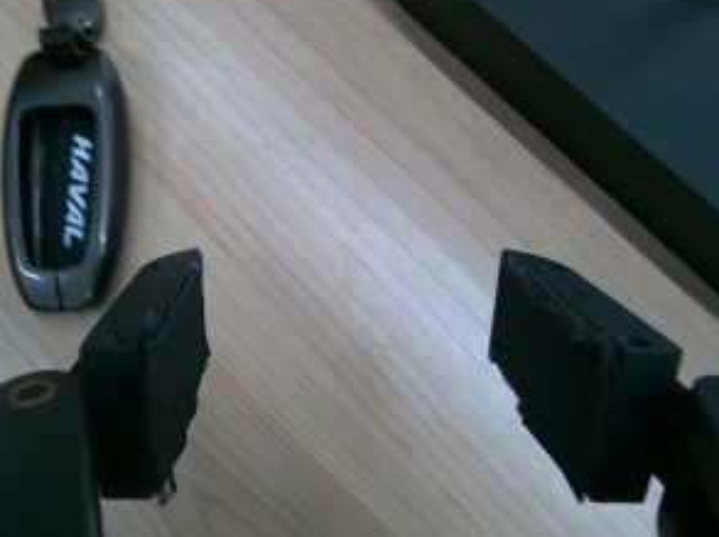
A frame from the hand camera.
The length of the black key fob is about 8.3 cm.
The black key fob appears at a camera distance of 17.2 cm.
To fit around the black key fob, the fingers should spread 3.8 cm.
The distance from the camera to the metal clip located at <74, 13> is 19.1 cm.
